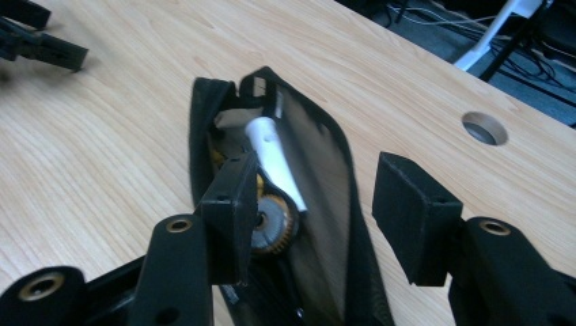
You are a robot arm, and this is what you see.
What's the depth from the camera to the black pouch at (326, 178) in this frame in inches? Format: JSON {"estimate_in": 9.8}
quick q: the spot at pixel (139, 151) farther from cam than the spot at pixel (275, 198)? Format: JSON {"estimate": true}
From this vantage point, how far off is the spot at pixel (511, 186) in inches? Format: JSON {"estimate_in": 10.8}
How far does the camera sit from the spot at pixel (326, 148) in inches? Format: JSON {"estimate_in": 7.7}
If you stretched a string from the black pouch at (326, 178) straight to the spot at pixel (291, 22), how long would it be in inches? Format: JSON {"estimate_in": 9.8}
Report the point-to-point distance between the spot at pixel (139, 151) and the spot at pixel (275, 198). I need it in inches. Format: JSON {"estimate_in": 5.0}
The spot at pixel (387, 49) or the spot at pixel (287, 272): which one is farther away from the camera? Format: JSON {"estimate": "spot at pixel (387, 49)"}
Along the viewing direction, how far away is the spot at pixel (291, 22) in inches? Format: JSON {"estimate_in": 15.5}
